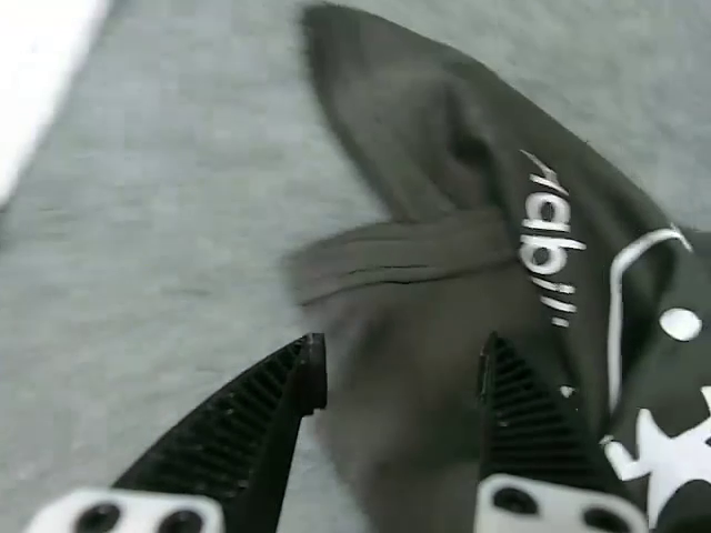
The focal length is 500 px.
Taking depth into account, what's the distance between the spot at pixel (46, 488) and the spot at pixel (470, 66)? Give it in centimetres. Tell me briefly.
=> Going straight from the spot at pixel (46, 488) to the spot at pixel (470, 66) covers 22.9 cm.
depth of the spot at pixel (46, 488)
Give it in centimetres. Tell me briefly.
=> The camera is separated from the spot at pixel (46, 488) by 17.7 cm.
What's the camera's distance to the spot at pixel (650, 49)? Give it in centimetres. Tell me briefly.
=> The distance between the lens and the spot at pixel (650, 49) is 23.0 cm.
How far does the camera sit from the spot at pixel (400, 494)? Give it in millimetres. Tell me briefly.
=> Seen from the camera, the spot at pixel (400, 494) lies at a depth of 176 mm.
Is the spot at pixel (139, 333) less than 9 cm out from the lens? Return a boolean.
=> false
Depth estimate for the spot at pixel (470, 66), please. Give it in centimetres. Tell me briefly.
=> The z-distance from the camera to the spot at pixel (470, 66) is 21.4 cm.
